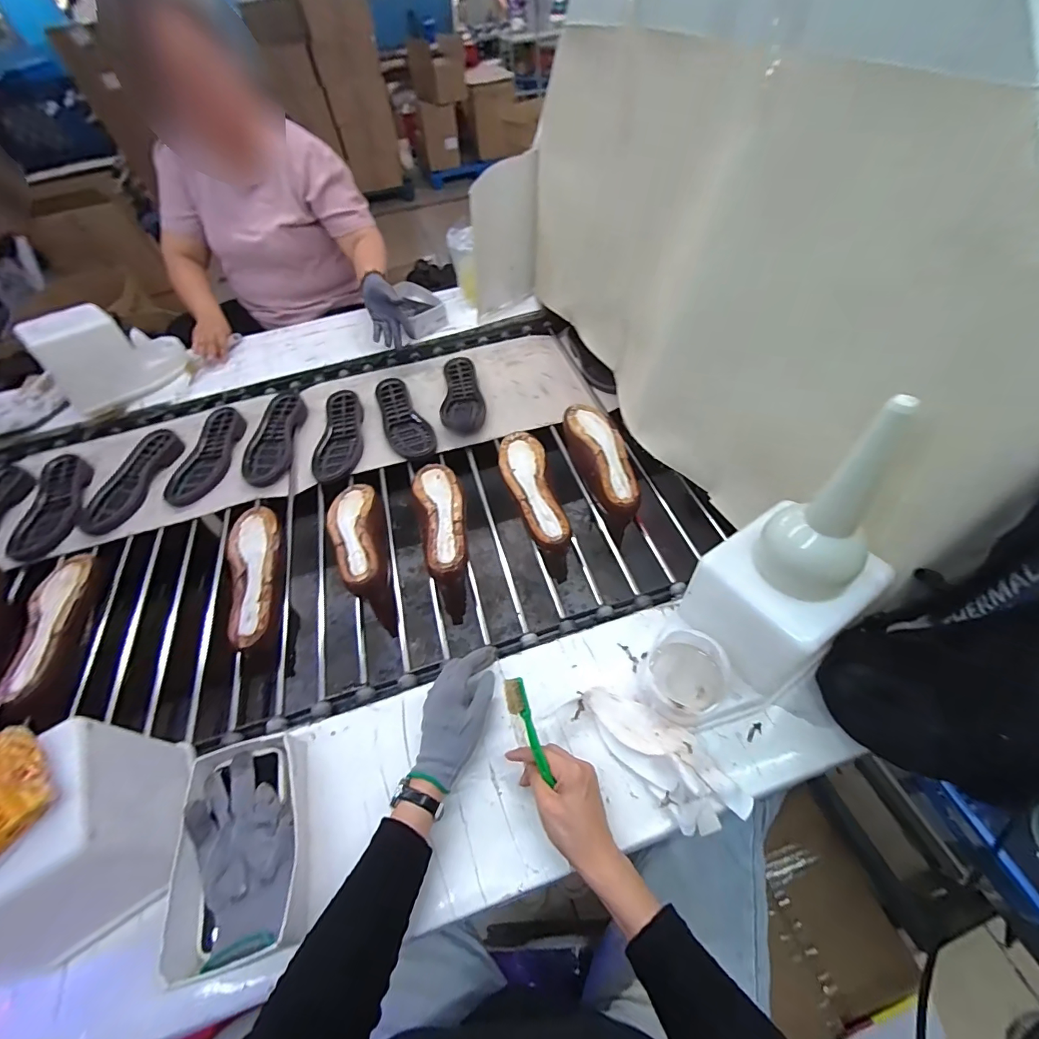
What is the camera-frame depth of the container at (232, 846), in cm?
46.8
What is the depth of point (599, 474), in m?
0.753
